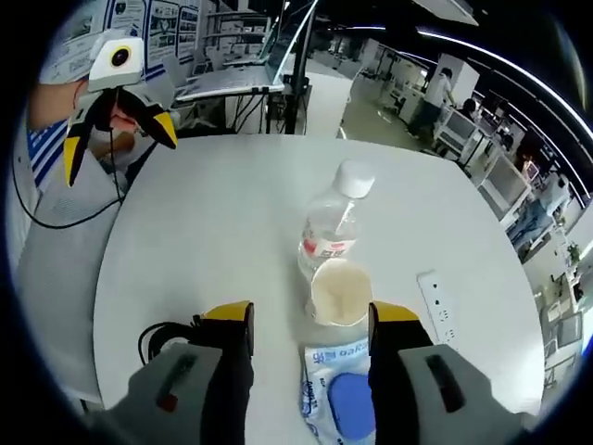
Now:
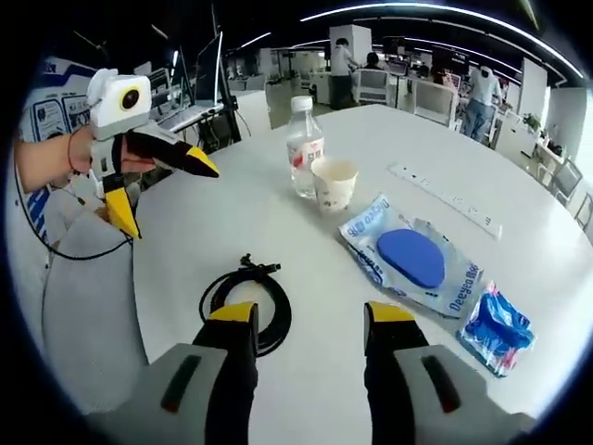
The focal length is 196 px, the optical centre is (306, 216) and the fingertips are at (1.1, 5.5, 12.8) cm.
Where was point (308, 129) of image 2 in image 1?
[342, 220]
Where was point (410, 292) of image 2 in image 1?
[325, 435]
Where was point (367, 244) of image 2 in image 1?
[322, 376]
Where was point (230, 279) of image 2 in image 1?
[165, 329]
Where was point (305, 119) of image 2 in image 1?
[346, 204]
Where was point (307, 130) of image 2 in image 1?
[341, 220]
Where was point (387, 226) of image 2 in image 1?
[354, 368]
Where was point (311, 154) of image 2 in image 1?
[329, 252]
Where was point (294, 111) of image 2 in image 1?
[339, 191]
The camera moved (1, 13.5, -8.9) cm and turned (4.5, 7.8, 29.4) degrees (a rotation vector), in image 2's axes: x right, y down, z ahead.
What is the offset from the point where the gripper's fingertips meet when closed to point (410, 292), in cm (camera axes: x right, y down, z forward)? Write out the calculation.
Match in image 1: (325, 435)
Lens distortion: too large to triangulate
Estimated depth: about 19.6 cm
Right of the camera: about 12.3 cm
Down from the camera: about 9.1 cm
Offset = (right, down, depth) - fingertips = (12.3, 9.1, 19.6) - (1.1, 5.5, 12.8) = (11.2, 3.6, 6.8) cm
Would the fingertips close on that exact spot? no
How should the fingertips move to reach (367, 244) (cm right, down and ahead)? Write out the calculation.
Match in image 1: (322, 376)
Lens distortion: too large to triangulate
Estimated depth: about 25.2 cm
Right of the camera: about 8.1 cm
Down from the camera: about 3.8 cm
Offset = (right, down, depth) - fingertips = (8.1, 3.8, 25.2) - (1.1, 5.5, 12.8) = (7.0, -1.7, 12.4) cm
Would the fingertips close on that exact spot? no
